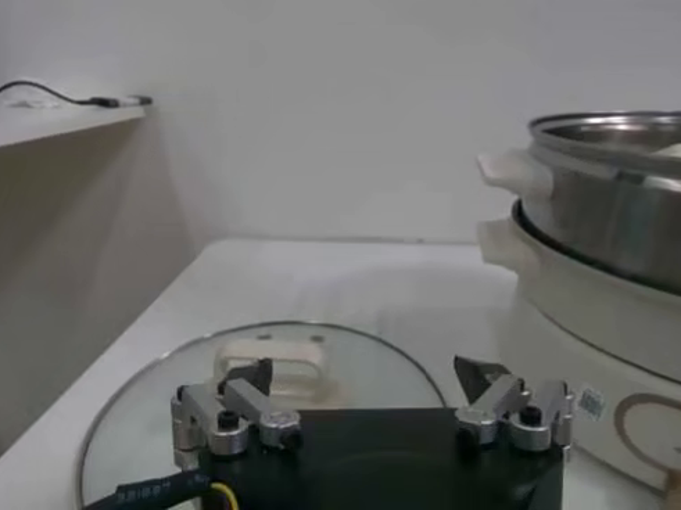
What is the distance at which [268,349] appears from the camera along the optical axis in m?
0.337

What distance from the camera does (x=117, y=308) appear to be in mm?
830

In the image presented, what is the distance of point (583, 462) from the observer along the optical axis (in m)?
0.324

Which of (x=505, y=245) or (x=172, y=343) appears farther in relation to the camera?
(x=172, y=343)

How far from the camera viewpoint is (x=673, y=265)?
0.803 ft

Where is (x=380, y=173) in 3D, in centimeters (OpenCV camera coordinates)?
(6.0, -12.2, 68.9)

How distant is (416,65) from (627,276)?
0.454m

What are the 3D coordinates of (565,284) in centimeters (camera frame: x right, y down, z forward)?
(15.2, 2.0, 30.6)

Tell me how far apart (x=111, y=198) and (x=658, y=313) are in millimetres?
753

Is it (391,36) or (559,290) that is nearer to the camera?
(559,290)

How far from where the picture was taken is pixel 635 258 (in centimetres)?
25.9

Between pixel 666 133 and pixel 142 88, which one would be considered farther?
pixel 142 88

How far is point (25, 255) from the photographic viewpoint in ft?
2.634

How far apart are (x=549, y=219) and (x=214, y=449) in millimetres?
269

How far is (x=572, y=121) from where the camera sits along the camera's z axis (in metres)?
0.419

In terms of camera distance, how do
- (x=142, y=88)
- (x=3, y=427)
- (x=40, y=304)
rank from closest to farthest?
(x=142, y=88) → (x=40, y=304) → (x=3, y=427)

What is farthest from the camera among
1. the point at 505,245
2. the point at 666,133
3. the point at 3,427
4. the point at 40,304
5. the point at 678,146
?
the point at 3,427

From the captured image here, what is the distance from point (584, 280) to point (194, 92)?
58.8cm

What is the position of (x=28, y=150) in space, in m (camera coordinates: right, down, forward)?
(-0.499, -0.167, 0.723)

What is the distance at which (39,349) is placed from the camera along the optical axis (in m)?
0.887

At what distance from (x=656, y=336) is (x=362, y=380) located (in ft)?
0.753

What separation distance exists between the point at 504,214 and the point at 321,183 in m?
0.282

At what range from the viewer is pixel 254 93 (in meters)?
0.662
